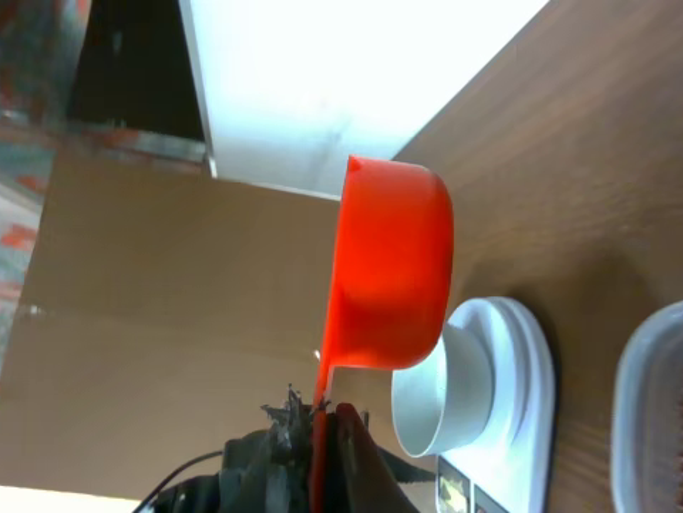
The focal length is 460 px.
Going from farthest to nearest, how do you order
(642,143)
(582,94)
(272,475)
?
(582,94) > (642,143) > (272,475)

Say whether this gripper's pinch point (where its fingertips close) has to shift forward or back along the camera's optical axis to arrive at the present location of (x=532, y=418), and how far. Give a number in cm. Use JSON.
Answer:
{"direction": "forward", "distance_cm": 24.7}

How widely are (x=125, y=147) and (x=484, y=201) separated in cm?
96.6

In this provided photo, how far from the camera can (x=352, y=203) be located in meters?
0.111

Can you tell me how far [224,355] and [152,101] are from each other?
66.9 cm

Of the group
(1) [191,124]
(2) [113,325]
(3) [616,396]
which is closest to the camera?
(3) [616,396]

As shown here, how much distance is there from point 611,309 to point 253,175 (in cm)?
97.0

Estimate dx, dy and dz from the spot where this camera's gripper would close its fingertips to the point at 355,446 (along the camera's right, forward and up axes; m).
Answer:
(0.005, -0.022, 0.005)

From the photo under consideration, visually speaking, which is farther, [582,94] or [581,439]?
[582,94]

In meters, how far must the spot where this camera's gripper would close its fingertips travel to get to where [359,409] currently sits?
0.789

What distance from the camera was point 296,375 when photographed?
117.7cm

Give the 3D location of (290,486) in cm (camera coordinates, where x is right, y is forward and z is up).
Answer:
(-0.7, 6.0, -3.0)

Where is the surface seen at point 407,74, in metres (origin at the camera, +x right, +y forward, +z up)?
(0.087, 0.614, 0.241)

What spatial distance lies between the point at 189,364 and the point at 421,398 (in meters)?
0.816

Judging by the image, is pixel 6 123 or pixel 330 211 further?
pixel 6 123

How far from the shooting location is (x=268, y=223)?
1206mm

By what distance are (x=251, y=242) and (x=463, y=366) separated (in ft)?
2.956

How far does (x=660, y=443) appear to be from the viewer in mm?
199

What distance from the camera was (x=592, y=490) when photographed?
306 millimetres

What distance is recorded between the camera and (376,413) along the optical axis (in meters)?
0.752

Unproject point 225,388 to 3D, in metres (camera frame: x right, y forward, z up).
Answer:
(-0.286, 1.130, -0.324)

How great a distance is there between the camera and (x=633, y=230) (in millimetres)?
309

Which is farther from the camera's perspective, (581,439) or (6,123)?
(6,123)

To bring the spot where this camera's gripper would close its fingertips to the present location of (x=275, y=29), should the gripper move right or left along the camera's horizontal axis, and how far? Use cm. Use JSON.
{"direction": "left", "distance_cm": 7.7}

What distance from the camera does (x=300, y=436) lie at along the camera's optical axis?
0.248 feet

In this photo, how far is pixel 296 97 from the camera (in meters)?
0.720

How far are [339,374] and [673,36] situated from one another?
2.860ft
